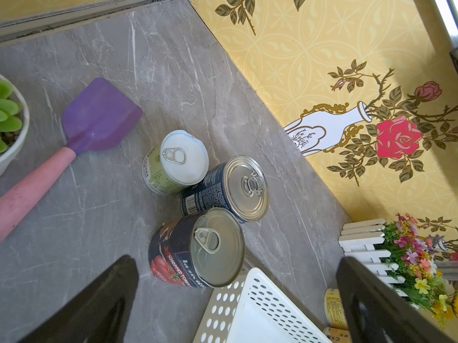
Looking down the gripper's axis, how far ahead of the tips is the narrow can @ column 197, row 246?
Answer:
8.6 centimetres
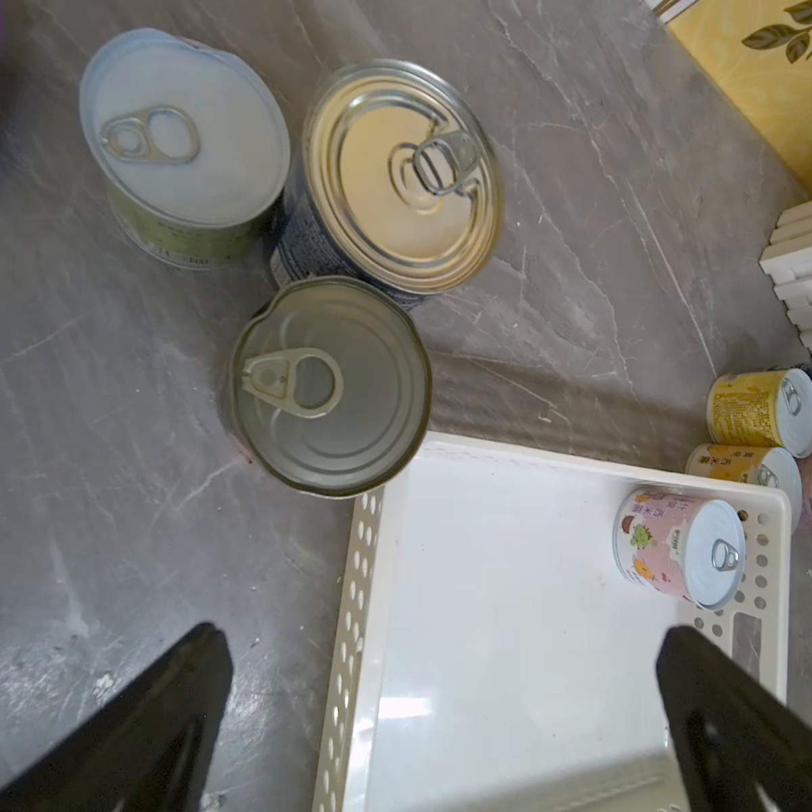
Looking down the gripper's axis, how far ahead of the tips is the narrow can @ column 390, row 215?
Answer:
12.3 centimetres
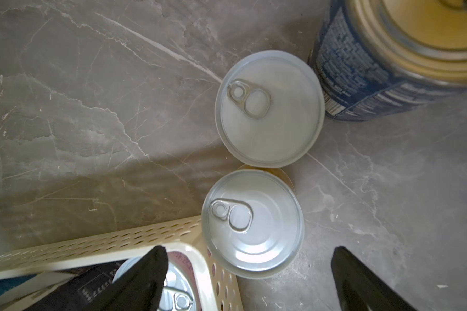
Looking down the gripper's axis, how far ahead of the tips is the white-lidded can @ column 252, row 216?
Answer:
3.6 centimetres
